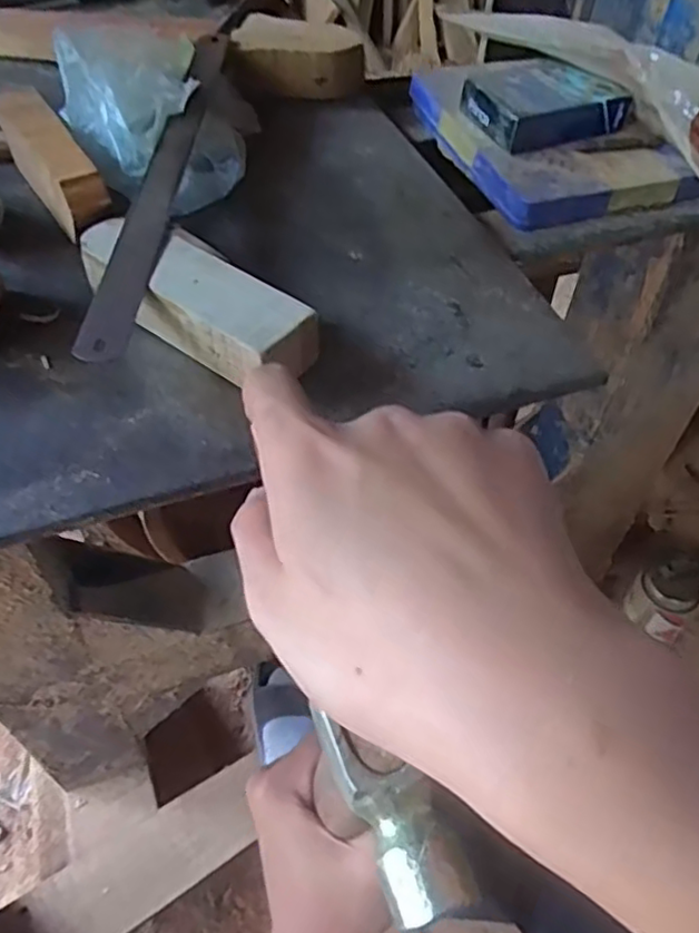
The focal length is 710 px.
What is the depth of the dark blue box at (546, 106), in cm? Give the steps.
Endpoints: (471, 121), (626, 91)
Real span ≈ 9.9 cm
Apparent span = √((626 − 471)² + (121 − 91)²) = 158 px
Distance = focal length × real span / apparent span = 710 × 9.9 / 158 = 44.5 cm
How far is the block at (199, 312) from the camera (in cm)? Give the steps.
Endpoints: (86, 231), (310, 367)
Real span ≈ 12.1 cm
Apparent span = √((310 − 86)² + (367 − 231)²) = 262 px
Distance = focal length × real span / apparent span = 710 × 12.1 / 262 = 32.8 cm
